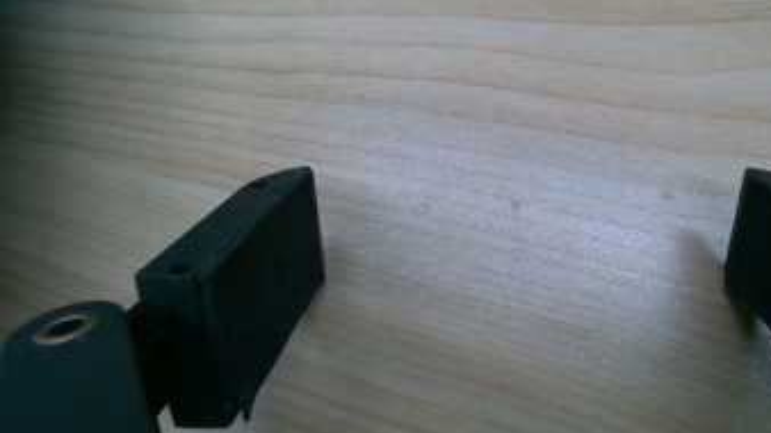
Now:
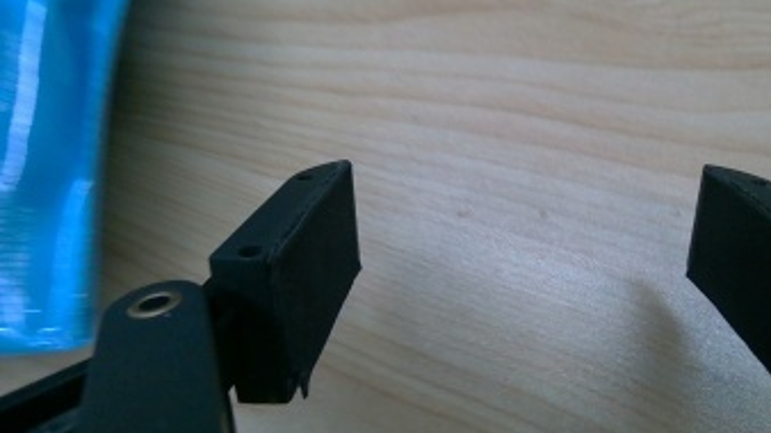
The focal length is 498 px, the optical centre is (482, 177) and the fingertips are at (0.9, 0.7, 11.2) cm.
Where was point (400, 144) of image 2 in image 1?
[342, 131]
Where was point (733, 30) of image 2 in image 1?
out of view
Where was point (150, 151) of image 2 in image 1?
[31, 157]
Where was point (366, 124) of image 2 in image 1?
[299, 108]
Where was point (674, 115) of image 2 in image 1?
[658, 79]
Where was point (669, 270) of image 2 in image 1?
[663, 264]
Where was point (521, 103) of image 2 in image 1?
[482, 74]
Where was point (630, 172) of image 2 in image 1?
[613, 150]
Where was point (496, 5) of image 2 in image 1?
out of view
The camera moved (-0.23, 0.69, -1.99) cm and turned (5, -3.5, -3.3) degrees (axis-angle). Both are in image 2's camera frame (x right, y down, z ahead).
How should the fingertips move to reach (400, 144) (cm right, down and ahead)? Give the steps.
Same point in image 1: (342, 131)
Lens distortion: small
Corrected for the turn = (342, 131) rotated by (-5, 3.5, 3.3) degrees = (376, 168)
Parallax in x = 376 - 400 = -24 px
Pixels from centre = 376 - 482 = -106 px
Depth = (focal length · move right - pixels from centre · move ahead) / parallax = (498 · (-0.23) - (-106) · (-1.99)) / (-24) = (-114.54 - 210.94) / (-24) = -325.48 / (-24) = 13.6 cm
Right of the camera = (x - centre x) · depth / focal length = (400 - 482) · 13.6 / 498 = -2.2 cm
Down from the camera = (y - centre y) · depth / focal length = (144 - 177) · 13.6 / 498 = -0.9 cm
From the fingertips = (right, down, depth) - fingertips = (-2.2, -0.9, 13.6) - (0.9, 0.7, 11.2) = (-3.1, -1.6, 2.4) cm
Between the fingers? no
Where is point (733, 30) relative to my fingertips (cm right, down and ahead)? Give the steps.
Same point in image 1: out of view, so can't triangulate
Depth ≈ 16.0 cm
Right of the camera = (x - centre x) · depth / focal length = (733 - 482) · 16.0 / 498 = 8.1 cm
Down from the camera = (y - centre y) · depth / focal length = (30 - 177) · 16.0 / 498 = -4.7 cm
From the fingertips = (right, down, depth) - fingertips = (8.1, -4.7, 16.0) - (0.9, 0.7, 11.2) = (7.2, -5.4, 4.8) cm
Between the fingers? no
